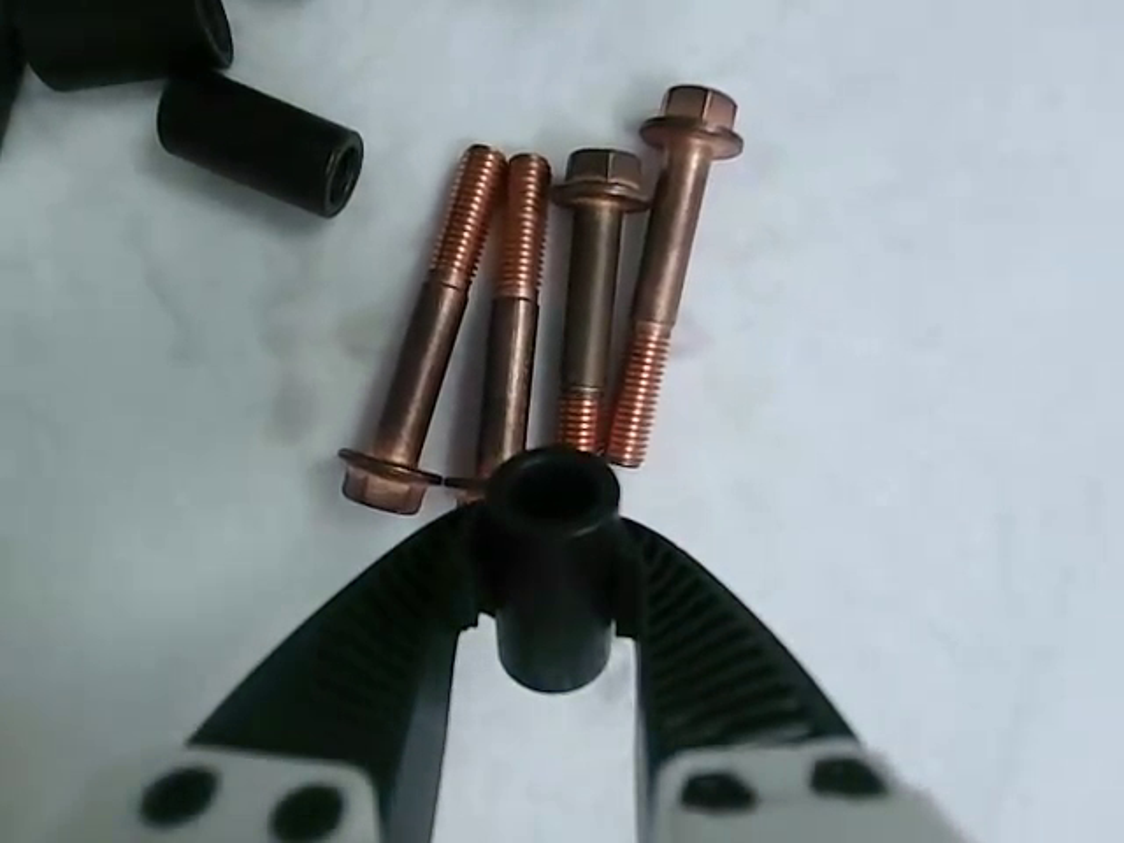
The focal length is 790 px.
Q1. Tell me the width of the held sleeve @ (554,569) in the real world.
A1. about 2.3 cm

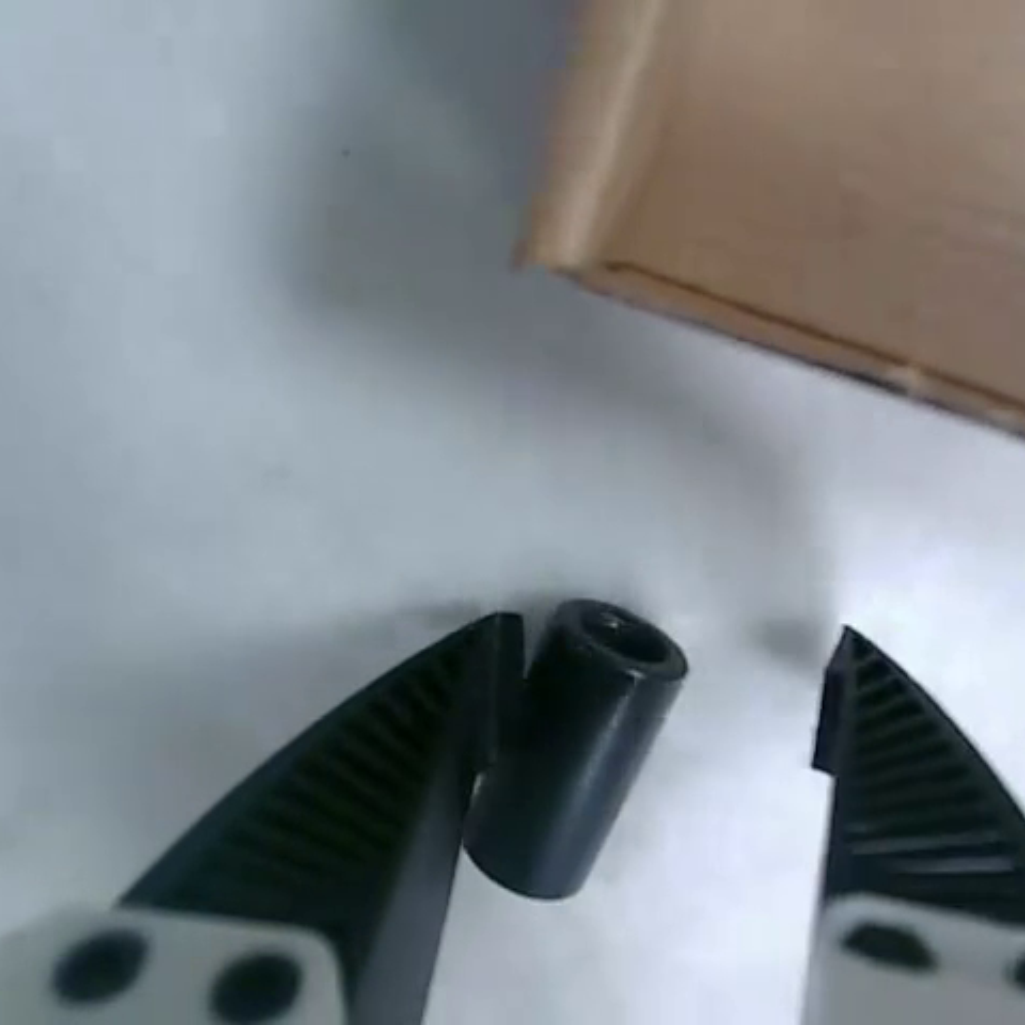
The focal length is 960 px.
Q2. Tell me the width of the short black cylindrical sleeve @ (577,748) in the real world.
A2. about 1.7 cm

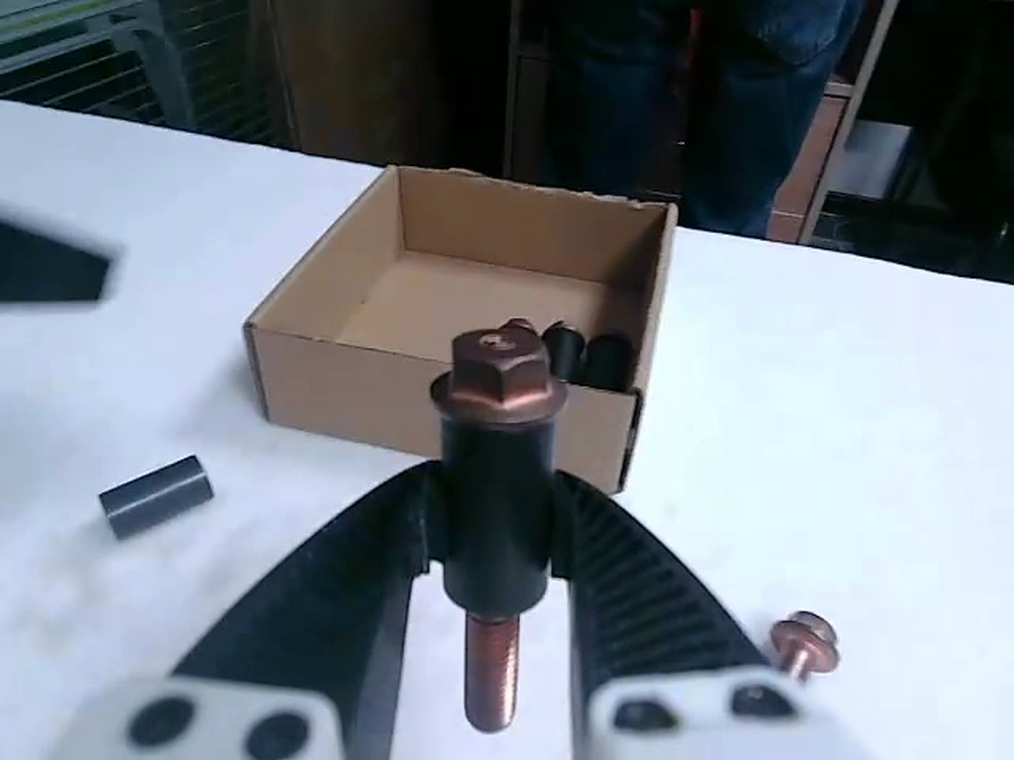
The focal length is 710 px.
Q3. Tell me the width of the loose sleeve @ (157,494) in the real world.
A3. about 1.8 cm

